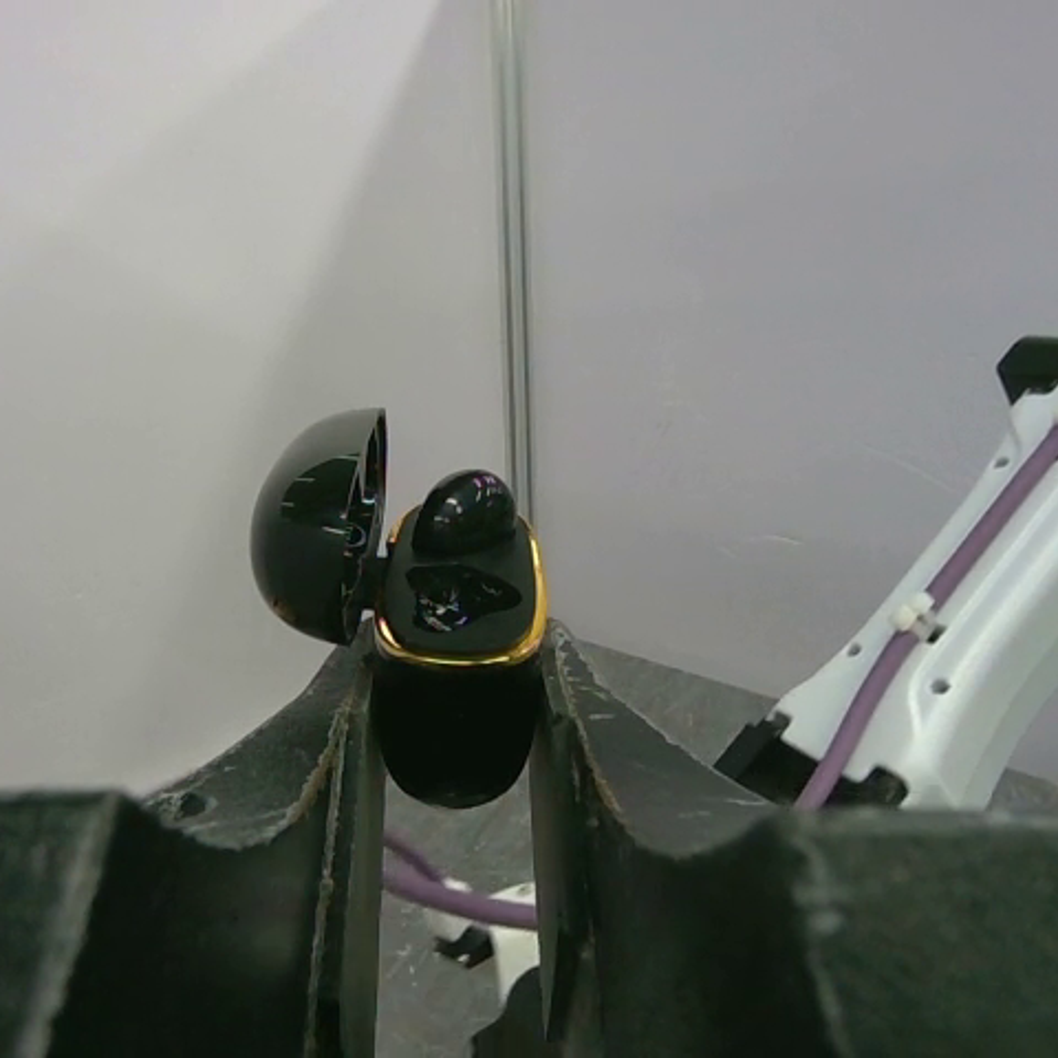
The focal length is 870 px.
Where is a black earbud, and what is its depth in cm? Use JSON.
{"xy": [470, 508], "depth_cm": 12.8}
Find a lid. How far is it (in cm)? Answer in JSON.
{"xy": [318, 512], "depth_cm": 10.9}
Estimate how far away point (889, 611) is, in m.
0.311
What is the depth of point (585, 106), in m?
0.975
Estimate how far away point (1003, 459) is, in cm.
32.6
